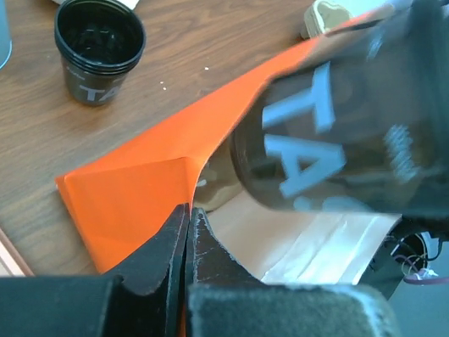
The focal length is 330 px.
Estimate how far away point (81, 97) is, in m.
0.390
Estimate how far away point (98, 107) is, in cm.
42.1
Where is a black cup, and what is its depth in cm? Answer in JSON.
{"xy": [98, 32], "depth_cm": 38.6}
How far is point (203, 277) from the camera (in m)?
0.075
